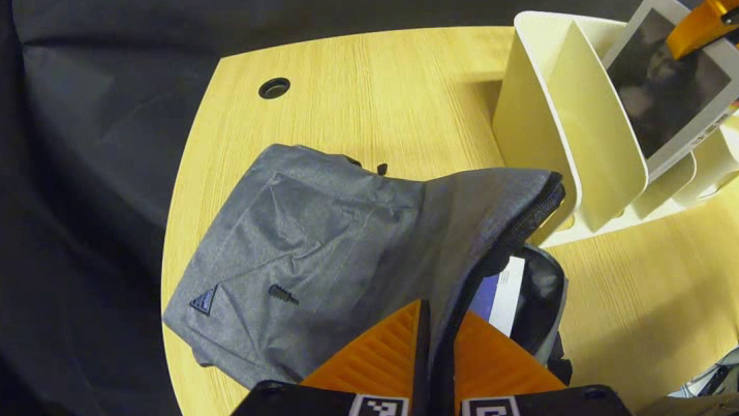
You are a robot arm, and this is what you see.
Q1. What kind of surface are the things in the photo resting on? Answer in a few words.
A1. A light wood-grain tabletop

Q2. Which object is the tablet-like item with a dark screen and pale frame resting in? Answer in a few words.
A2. A cream-coloured desk organizer

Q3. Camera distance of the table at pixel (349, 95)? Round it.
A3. 51 cm

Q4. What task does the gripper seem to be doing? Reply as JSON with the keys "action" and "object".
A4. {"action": "pulling open", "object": "grey bag"}

